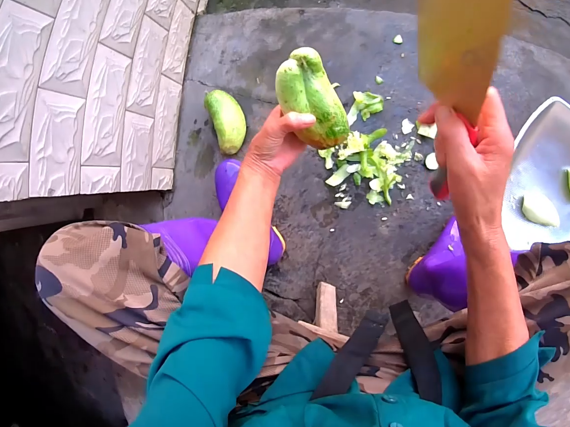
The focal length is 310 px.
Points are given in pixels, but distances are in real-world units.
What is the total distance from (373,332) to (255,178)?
23.9 centimetres

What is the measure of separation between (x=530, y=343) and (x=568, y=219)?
52.4cm

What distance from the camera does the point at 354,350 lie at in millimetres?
298

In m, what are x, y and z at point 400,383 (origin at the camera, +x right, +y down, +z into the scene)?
(0.121, 0.182, 0.272)

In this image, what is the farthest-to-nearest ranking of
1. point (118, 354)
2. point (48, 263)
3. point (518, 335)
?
point (118, 354) → point (48, 263) → point (518, 335)

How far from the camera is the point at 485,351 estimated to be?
21.4 centimetres

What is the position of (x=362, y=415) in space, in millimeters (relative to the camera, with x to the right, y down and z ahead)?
(56, 149, 184)

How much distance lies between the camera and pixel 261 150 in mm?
382

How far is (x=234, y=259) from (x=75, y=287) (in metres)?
0.180

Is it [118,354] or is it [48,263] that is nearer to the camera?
[48,263]

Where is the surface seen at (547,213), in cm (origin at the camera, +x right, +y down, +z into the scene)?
(57.1, -0.1, 48.1)

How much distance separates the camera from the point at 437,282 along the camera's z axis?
47.7cm

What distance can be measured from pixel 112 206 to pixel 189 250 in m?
0.439

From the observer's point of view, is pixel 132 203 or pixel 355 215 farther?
pixel 132 203

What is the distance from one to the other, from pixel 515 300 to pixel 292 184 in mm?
475

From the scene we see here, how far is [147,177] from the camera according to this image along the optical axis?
0.552m

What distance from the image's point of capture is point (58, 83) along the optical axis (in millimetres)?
300

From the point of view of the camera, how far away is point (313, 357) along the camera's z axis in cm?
30.0

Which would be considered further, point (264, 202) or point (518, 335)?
point (264, 202)

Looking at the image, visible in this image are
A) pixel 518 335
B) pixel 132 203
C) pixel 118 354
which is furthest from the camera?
pixel 132 203

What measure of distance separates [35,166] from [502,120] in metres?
0.494

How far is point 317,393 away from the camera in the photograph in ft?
0.832

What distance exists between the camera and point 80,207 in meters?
0.666
